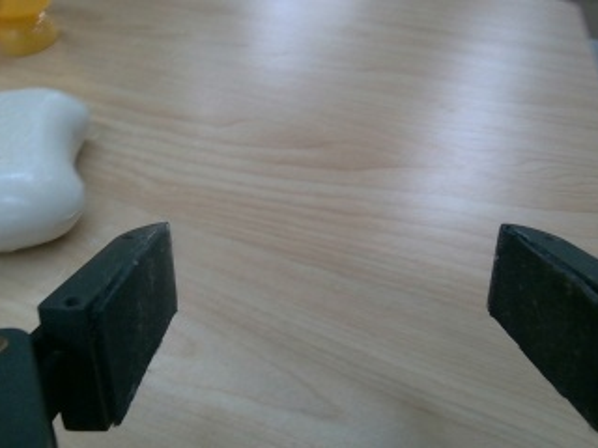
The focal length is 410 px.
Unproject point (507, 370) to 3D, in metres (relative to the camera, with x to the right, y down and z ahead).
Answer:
(0.066, 0.047, 0.128)

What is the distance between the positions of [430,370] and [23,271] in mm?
149

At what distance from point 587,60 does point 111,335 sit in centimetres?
36.7

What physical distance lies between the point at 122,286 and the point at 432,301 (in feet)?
0.362

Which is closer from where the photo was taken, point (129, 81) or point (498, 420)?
point (498, 420)

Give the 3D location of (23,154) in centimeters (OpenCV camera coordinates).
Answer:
(-10.4, -2.7, 15.3)

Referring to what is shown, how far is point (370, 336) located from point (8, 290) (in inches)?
5.09

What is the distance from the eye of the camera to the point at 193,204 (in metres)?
0.179

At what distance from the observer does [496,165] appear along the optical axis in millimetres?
205

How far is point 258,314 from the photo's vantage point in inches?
5.52

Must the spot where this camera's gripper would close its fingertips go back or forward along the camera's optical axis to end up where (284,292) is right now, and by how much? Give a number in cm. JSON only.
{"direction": "forward", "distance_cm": 3.5}

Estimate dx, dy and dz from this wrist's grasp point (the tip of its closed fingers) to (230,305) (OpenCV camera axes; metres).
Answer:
(-0.033, 0.022, 0.030)

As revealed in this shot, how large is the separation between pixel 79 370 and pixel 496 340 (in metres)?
0.125

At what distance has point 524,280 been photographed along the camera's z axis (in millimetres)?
84

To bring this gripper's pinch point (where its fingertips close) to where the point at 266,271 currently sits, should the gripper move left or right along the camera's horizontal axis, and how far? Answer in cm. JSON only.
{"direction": "left", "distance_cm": 2.1}

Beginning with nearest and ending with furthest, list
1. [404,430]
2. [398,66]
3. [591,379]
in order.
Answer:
1. [591,379]
2. [404,430]
3. [398,66]

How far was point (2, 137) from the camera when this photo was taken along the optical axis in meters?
0.159

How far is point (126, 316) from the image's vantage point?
7.2 cm

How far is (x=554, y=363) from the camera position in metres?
0.077

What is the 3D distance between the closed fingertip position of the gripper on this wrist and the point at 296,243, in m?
0.053

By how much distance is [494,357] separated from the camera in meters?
0.131

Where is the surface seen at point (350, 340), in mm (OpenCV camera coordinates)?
(17, 39, 134)

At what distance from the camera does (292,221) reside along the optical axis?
0.173m

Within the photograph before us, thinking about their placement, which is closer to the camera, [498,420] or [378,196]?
[498,420]

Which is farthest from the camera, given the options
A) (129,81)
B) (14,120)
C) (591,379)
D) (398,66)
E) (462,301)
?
(398,66)

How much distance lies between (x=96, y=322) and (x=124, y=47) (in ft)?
0.964
